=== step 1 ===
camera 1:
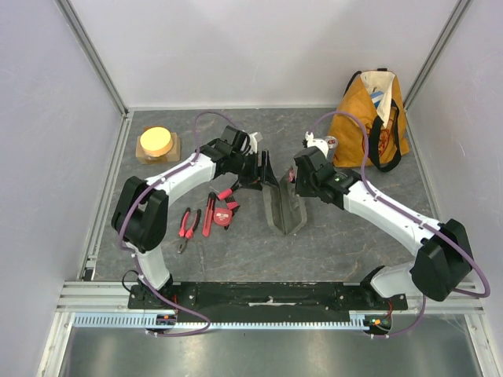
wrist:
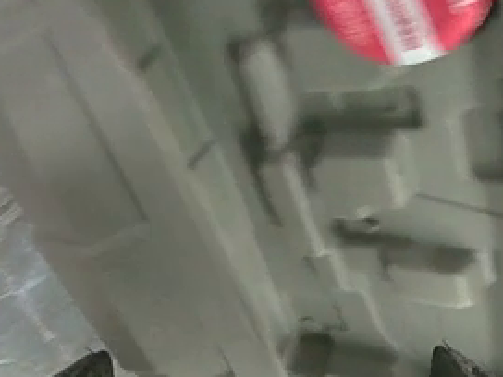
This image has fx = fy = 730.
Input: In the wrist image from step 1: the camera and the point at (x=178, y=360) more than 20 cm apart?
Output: no
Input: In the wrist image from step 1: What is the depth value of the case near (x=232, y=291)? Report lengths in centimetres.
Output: 11.0 cm
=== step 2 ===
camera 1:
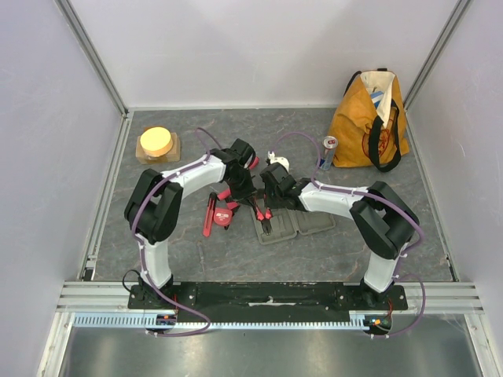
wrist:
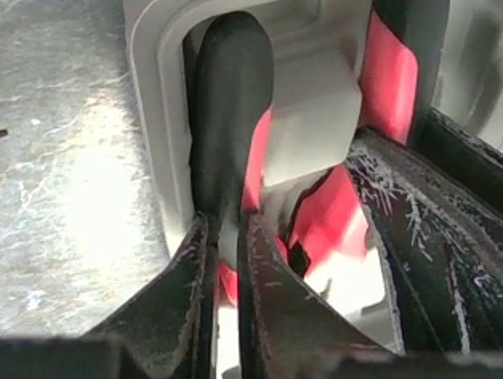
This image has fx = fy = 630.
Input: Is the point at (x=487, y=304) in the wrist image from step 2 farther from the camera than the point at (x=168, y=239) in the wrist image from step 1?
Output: yes
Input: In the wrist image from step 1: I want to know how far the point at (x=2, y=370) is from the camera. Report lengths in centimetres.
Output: 22.9 cm
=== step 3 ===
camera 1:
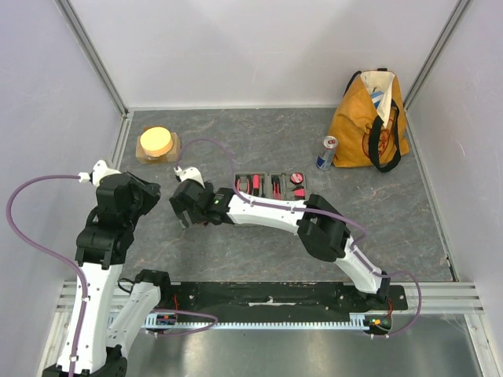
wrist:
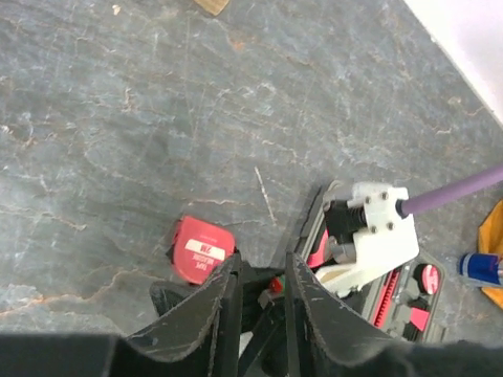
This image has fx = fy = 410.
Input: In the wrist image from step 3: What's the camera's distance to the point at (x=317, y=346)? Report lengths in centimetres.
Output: 7.0 cm
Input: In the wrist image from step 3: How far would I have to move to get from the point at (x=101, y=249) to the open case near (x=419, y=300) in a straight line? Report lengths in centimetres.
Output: 42.4 cm
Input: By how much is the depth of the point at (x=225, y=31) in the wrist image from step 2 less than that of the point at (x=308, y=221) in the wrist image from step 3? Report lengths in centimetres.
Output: 36.1 cm
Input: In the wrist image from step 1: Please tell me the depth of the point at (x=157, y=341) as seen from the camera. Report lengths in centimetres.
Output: 10.9 cm
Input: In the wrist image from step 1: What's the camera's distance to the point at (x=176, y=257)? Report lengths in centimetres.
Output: 10.3 cm
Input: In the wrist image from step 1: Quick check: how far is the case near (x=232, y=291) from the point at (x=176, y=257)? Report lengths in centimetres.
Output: 1.2 cm
